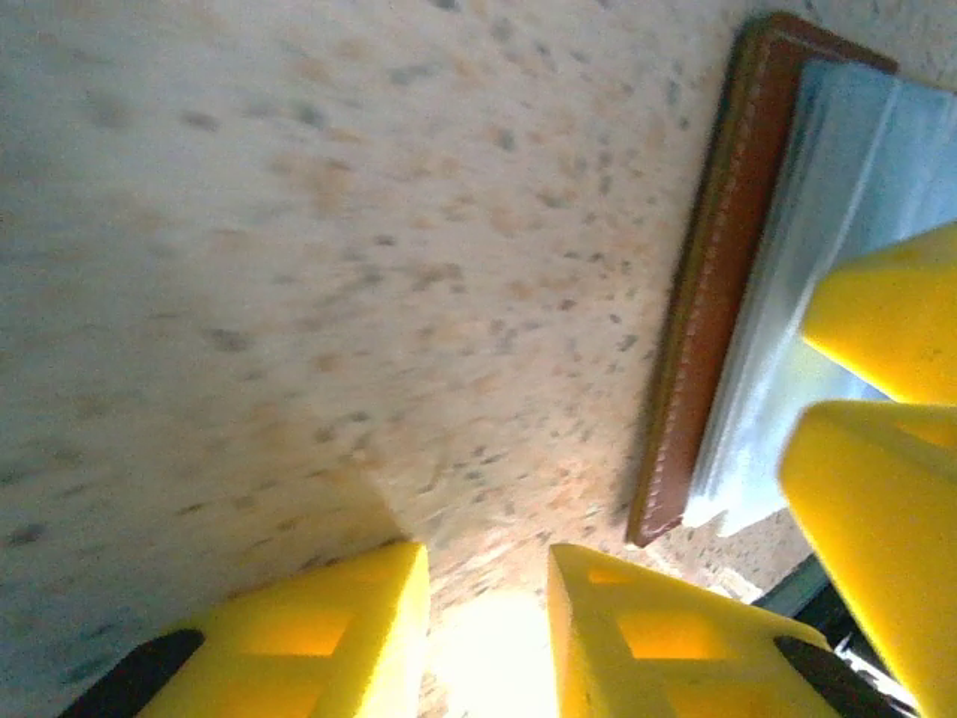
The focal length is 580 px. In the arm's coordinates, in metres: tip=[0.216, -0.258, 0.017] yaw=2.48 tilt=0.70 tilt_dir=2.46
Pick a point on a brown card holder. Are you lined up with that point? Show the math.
Brown card holder: at (775, 45)
Spot straight below the gripper: (458, 545)
Offset right in the picture ≈ 0.059 m
Offset up in the picture ≈ 0.074 m
Picture right, in the arm's axes = (cos(yaw), sin(yaw)) = (cos(2.48), sin(2.48)) = (-0.789, 0.614)
Picture up, in the arm's axes = (-sin(yaw), cos(yaw)) = (-0.614, -0.789)
Move = offset right * picture right + offset up * picture up = 0.059 * (-0.789, 0.614) + 0.074 * (-0.614, -0.789) = (-0.092, -0.022) m
Target = tip + move = (0.216, -0.258) + (-0.092, -0.022) = (0.124, -0.280) m
Distance to move = sqrt((-0.092)^2 + (-0.022)^2) = 0.095 m
Lined up (within 0.02 m)? 0.095 >= 0.02, so no
